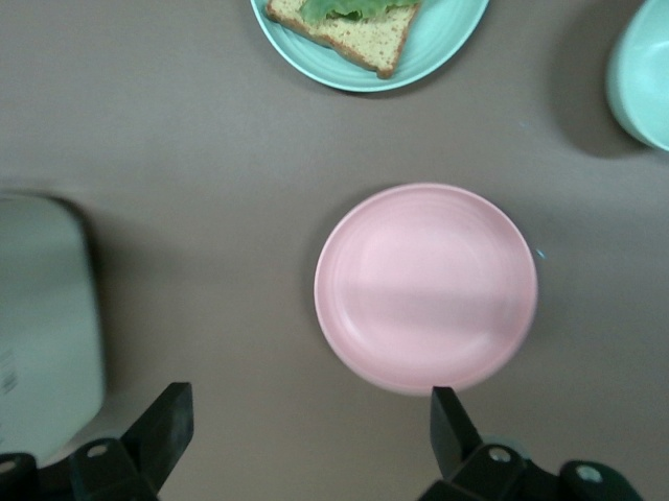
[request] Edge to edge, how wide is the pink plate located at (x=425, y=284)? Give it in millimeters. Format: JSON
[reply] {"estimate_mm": 203}
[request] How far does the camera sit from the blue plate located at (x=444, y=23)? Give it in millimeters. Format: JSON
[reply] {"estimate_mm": 334}
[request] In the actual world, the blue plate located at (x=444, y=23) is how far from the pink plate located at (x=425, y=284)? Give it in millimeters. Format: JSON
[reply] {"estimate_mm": 228}
